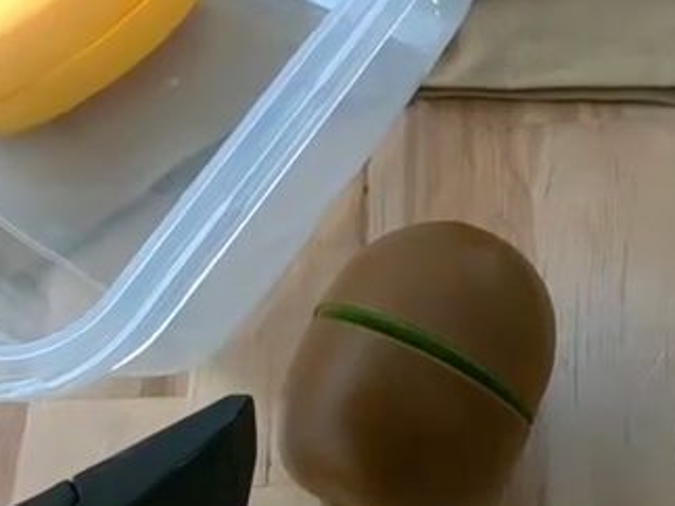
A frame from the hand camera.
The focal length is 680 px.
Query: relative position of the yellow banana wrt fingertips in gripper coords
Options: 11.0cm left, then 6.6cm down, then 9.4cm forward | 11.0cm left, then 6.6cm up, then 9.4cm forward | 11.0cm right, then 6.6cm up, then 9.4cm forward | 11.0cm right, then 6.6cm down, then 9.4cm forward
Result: 11.0cm left, then 6.6cm up, then 9.4cm forward
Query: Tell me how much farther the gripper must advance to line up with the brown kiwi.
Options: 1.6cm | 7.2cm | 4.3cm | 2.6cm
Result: 1.6cm
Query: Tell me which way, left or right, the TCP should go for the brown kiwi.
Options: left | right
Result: left
